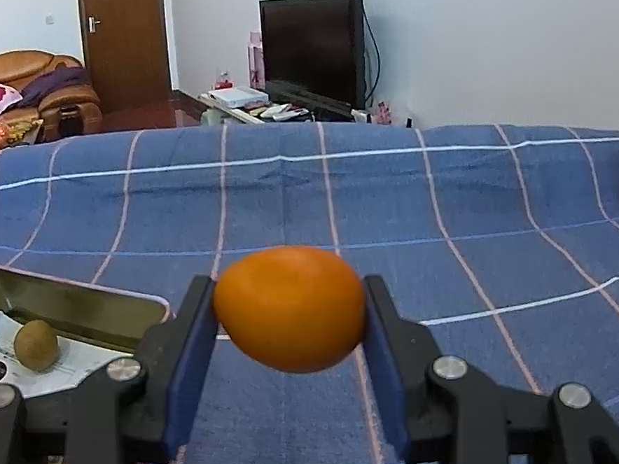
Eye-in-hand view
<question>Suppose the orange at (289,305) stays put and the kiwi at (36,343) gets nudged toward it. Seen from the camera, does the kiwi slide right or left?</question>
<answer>right</answer>
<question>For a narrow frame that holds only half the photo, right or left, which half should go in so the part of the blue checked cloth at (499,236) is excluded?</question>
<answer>left</answer>
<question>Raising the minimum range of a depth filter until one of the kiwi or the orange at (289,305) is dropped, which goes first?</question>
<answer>the orange</answer>
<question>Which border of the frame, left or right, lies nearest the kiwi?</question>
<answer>left</answer>
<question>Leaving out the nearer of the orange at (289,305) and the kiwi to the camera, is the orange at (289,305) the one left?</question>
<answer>no</answer>
